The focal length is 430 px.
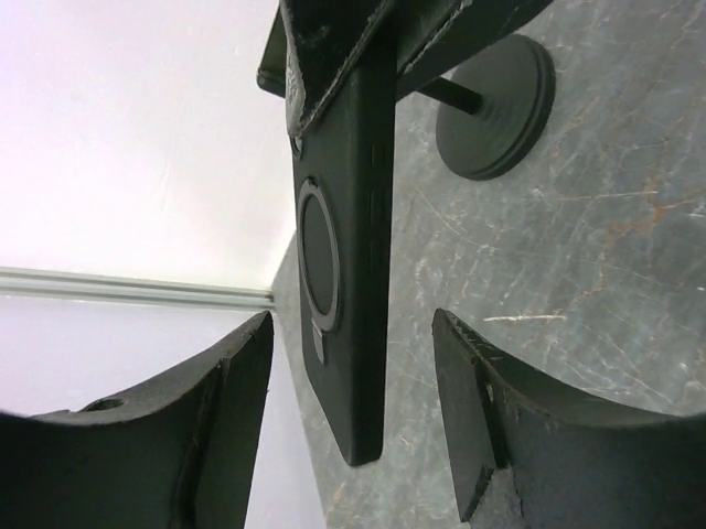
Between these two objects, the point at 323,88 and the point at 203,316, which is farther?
the point at 203,316

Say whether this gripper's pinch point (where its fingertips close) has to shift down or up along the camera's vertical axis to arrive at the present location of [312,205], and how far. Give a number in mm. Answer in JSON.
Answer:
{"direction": "up", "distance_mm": 40}

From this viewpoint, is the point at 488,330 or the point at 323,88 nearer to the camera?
the point at 323,88

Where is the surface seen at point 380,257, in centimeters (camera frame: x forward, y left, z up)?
(12.4, -0.6, 0.2)

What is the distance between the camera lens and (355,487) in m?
0.461

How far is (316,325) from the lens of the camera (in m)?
0.173

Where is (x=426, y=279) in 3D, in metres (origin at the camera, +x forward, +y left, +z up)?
(0.399, -0.062, -0.012)

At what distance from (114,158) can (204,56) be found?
185 mm

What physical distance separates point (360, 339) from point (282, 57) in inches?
7.07

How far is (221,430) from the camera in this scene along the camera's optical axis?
0.292ft

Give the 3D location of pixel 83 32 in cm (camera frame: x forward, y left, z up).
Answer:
(46.7, 30.1, 25.5)

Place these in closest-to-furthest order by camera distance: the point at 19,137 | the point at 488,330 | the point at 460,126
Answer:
the point at 488,330
the point at 460,126
the point at 19,137

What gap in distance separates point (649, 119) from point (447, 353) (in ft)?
0.700

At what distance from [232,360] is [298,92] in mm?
76

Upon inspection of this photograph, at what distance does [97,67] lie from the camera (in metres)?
0.494

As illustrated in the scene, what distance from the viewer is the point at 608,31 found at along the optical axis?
0.270m

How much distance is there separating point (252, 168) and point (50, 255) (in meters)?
0.330

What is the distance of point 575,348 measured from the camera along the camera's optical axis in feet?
0.873

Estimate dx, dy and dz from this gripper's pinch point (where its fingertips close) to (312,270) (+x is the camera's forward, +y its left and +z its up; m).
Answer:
(0.013, 0.016, 0.017)

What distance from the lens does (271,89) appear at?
23.7 cm

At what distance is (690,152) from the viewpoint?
0.732 ft

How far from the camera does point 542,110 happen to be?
0.298 metres

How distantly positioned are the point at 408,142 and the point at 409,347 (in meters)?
0.209

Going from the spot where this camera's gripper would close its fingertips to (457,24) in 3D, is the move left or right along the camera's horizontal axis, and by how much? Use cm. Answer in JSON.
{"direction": "right", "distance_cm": 2.2}

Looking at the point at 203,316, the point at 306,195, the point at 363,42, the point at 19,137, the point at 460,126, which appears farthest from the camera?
the point at 203,316

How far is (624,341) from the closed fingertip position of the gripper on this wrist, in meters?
0.178
